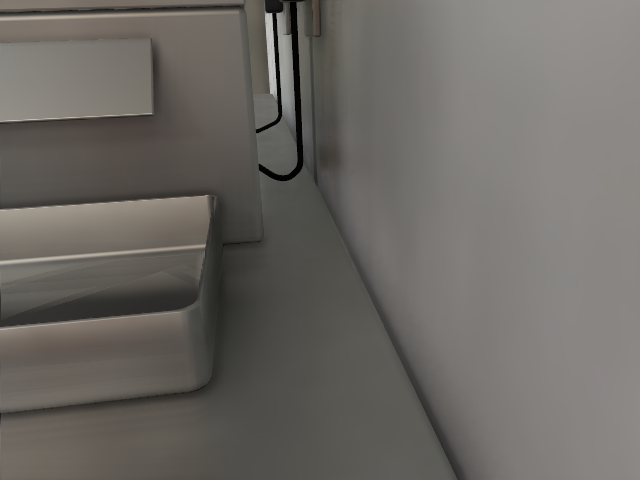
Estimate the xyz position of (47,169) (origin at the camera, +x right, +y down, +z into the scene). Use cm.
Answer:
(-21.3, -5.5, 39.6)

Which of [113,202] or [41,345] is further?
[113,202]

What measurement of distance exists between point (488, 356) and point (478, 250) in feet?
0.122

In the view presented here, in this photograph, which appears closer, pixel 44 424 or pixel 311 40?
pixel 44 424

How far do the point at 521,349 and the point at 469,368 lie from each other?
4.5 centimetres

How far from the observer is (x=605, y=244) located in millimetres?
112

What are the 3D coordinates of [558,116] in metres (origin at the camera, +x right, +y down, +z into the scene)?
(0.059, -0.031, 0.126)

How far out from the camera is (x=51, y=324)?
23.6 cm

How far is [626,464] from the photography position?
112 mm

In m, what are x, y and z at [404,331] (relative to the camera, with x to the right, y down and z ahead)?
(0.047, 0.051, 0.284)

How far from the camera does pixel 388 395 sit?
0.257 m

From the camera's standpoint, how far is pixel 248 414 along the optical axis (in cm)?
24.7

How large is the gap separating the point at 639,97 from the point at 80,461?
243 millimetres

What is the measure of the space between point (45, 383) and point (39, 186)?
20.9 centimetres

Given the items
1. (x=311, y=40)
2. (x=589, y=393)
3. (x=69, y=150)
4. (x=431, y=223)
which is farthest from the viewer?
(x=311, y=40)

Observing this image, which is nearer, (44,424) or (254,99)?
(44,424)

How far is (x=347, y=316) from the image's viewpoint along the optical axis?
328mm

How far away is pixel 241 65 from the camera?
1.270 ft

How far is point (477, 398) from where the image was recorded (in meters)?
0.190

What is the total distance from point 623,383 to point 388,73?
0.672 feet

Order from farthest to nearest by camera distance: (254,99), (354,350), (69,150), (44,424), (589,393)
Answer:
1. (254,99)
2. (69,150)
3. (354,350)
4. (44,424)
5. (589,393)

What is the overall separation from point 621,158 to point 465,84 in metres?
0.082

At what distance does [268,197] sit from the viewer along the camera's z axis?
1.861 feet
